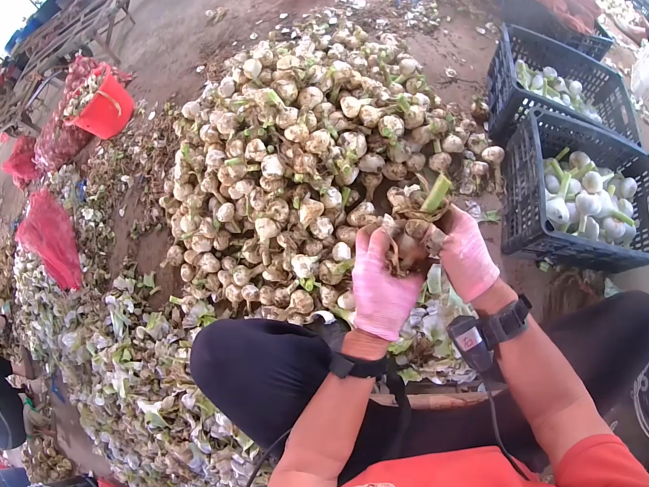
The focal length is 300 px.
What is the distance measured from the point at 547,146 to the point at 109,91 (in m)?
1.465

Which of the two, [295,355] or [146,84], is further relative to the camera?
[146,84]

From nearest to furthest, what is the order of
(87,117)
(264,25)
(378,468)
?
(378,468), (87,117), (264,25)

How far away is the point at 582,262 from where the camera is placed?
599 millimetres

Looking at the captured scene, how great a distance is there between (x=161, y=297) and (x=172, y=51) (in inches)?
46.23

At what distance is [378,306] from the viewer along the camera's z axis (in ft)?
1.049

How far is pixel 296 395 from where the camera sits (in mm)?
319

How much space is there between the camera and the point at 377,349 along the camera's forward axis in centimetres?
32.0

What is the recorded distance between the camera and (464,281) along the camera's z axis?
30.3 centimetres

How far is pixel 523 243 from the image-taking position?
0.536 metres

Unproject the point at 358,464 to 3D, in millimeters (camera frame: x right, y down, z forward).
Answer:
(41, 278, 304)

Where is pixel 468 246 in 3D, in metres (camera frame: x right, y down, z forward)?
(0.156, 0.002, 0.300)

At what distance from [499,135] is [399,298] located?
2.099ft

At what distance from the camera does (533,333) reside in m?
0.262

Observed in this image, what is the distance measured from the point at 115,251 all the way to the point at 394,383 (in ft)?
3.267

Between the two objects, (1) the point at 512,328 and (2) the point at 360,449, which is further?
(2) the point at 360,449

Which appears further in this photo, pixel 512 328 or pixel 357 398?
pixel 357 398

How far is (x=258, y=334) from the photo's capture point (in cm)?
35.6

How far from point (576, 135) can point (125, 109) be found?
59.21 inches

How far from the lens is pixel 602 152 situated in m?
0.500

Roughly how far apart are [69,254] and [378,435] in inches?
46.79

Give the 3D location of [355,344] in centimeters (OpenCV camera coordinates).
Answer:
(3.4, 11.5, 32.8)

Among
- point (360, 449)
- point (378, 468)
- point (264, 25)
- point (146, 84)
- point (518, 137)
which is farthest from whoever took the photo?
point (146, 84)
